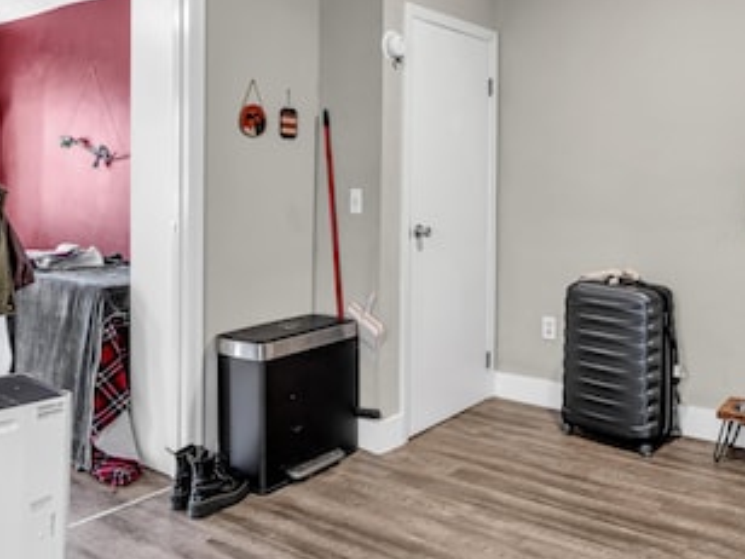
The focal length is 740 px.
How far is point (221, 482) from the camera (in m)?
2.889
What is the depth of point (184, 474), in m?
2.893
